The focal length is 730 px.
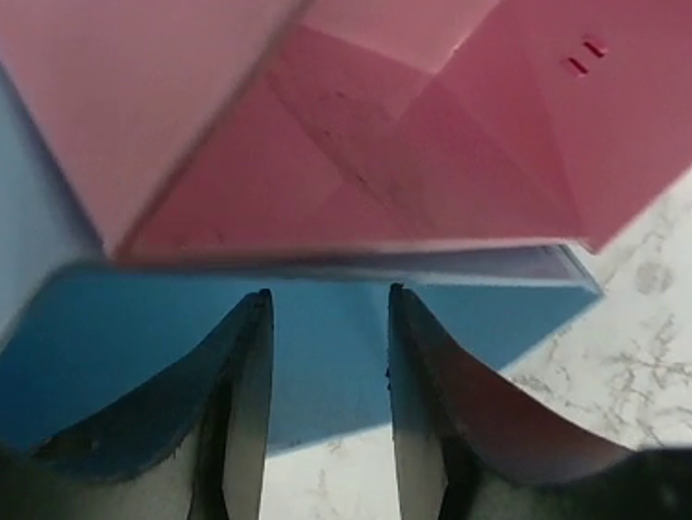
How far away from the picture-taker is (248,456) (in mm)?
112

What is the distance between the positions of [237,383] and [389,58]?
0.438 feet

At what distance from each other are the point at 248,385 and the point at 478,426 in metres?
0.041

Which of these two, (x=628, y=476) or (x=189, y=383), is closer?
(x=628, y=476)

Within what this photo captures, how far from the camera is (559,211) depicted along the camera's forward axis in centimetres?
20.2

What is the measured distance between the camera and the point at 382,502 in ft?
1.013

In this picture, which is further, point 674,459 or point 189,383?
point 189,383

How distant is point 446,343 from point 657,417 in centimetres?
19.9

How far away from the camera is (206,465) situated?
7.8 cm

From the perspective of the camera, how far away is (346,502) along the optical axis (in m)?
0.311

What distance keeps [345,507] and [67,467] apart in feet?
0.853

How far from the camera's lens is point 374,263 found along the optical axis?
0.127 metres

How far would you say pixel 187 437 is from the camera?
7.7 centimetres

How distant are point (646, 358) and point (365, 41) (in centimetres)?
15.8

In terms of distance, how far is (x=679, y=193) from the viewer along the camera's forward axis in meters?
0.241

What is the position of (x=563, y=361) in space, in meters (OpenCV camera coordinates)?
(0.080, 0.037, 0.272)

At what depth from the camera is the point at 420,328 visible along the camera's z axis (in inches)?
4.71

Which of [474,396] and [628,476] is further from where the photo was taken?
[474,396]

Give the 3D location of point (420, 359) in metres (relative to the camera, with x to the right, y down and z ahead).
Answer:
(0.011, 0.014, 0.106)

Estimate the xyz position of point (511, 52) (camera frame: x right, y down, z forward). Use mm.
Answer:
(49, -61, 212)

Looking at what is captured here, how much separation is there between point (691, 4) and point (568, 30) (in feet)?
0.104
